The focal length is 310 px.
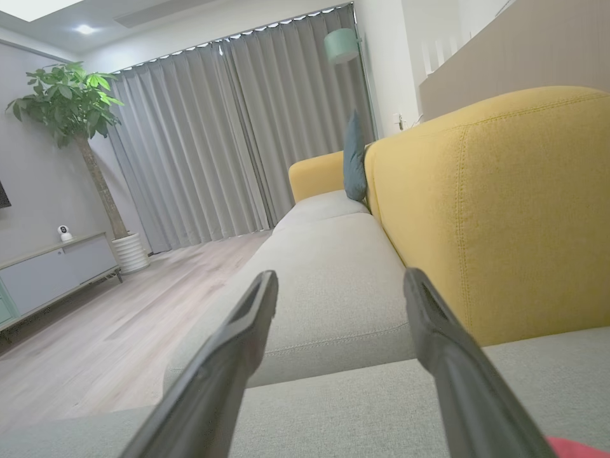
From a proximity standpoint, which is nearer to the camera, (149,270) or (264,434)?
(264,434)

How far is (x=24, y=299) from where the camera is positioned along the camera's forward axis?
84.46 inches

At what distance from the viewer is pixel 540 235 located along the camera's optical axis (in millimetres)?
415

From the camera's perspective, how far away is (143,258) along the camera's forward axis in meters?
3.416

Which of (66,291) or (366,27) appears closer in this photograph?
(66,291)

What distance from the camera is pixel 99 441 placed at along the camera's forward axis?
0.403 metres

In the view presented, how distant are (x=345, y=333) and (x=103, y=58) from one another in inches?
172.57

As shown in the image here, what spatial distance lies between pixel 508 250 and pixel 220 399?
0.480 metres

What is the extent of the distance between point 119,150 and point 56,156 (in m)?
0.880

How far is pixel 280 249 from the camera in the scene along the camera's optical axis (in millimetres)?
1179

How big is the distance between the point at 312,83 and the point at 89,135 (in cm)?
223.8

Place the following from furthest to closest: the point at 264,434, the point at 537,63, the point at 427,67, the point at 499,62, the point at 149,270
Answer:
the point at 149,270
the point at 427,67
the point at 499,62
the point at 537,63
the point at 264,434

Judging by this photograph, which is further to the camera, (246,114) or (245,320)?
(246,114)

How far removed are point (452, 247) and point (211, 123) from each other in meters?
3.718

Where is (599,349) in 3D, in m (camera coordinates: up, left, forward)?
(-0.141, -0.348, 0.320)

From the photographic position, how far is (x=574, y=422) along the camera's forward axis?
0.235 metres

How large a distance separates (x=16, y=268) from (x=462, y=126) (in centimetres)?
274.4

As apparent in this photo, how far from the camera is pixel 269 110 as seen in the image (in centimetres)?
366.5

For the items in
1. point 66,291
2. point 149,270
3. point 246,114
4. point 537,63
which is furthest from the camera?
point 246,114

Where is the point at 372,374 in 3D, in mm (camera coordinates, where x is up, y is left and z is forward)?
(-192, -88, 394)

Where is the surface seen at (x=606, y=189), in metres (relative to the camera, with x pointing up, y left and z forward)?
(0.057, -0.419, 0.392)

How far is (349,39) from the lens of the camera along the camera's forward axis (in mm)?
2893

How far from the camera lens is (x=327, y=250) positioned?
39.30 inches
